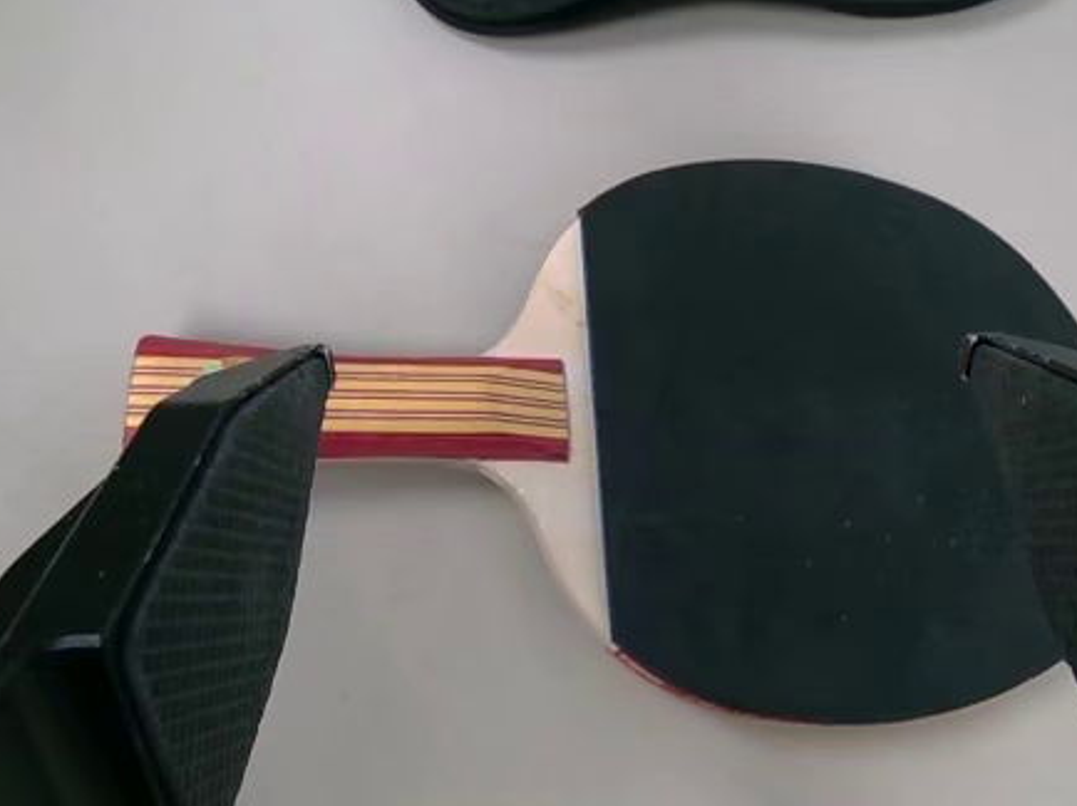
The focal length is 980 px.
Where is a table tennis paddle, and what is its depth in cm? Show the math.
Pixel: (723, 420)
Endpoints: (676, 690), (722, 161)
Span in the image = √((722 − 676)² + (690 − 161)²) = 531 px
True span ≈ 14.2 cm
Depth = focal length × true span / span in the image = 980 × 14.2 / 531 = 26.2 cm
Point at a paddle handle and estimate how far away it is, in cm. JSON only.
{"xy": [398, 407], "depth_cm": 22.5}
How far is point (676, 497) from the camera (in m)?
0.236
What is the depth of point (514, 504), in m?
0.236
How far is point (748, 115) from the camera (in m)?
0.298
